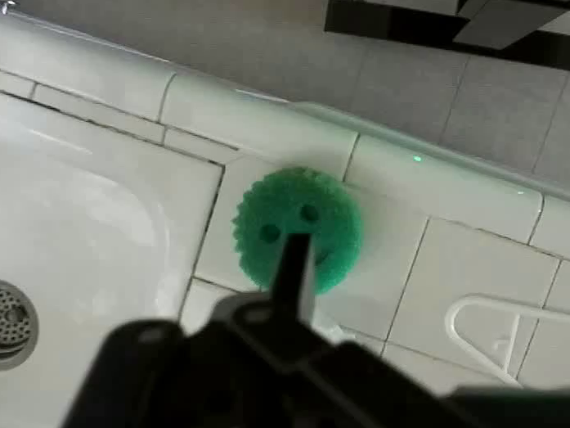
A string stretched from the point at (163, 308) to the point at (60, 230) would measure 27.5 cm.
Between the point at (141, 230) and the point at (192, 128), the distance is 24.8 cm.
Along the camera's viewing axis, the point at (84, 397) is 9.9 cm out.
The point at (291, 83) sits 133.0 cm from the camera.
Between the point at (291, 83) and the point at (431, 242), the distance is 91.9 cm.
